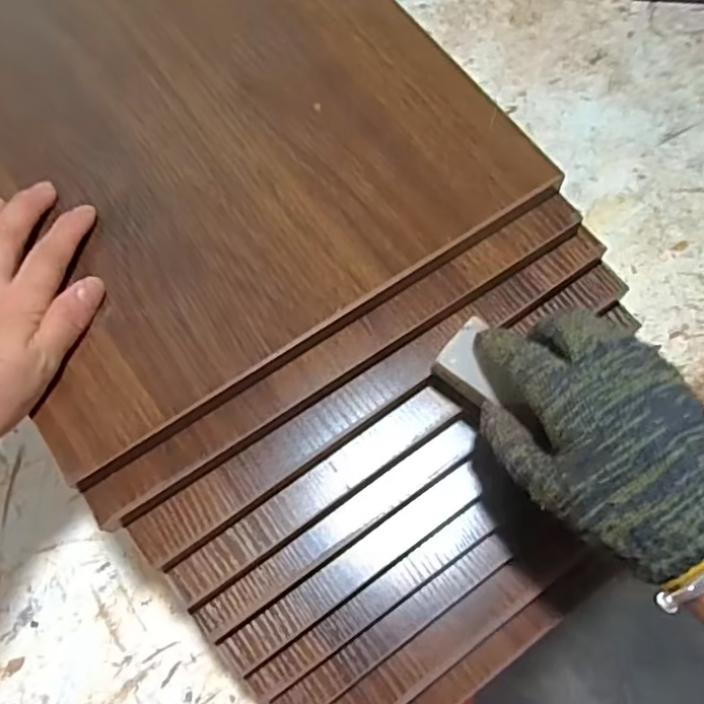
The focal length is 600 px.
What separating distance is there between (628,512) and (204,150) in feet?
1.05

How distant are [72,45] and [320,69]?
0.542ft

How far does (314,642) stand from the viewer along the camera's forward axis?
1.114 feet

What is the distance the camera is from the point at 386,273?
0.35 m

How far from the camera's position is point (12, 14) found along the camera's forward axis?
1.482 ft

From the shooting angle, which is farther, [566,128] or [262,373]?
[566,128]

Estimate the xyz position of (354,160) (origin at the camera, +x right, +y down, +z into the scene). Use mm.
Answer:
(2, -113, 385)

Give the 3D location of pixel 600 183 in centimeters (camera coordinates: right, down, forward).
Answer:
(21.6, -14.3, 53.9)

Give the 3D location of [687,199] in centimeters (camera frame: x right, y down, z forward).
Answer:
(29.0, -12.8, 53.1)

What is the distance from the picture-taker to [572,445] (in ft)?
0.90

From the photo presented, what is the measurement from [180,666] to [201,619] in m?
0.10

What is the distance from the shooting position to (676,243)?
0.51m

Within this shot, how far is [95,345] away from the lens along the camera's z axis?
0.34 meters

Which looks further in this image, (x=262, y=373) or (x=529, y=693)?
(x=529, y=693)

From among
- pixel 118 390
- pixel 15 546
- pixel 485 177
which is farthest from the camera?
pixel 15 546

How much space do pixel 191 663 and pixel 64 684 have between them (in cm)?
8.6

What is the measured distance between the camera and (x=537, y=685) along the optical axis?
3.826 feet

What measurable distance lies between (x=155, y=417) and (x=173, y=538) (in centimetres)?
6.6

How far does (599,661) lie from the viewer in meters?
1.12

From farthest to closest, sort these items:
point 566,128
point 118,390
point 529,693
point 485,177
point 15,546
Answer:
point 529,693 → point 566,128 → point 15,546 → point 485,177 → point 118,390

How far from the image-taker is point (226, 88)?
416 mm

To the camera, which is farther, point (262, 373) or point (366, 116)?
point (366, 116)

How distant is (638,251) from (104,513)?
17.81 inches
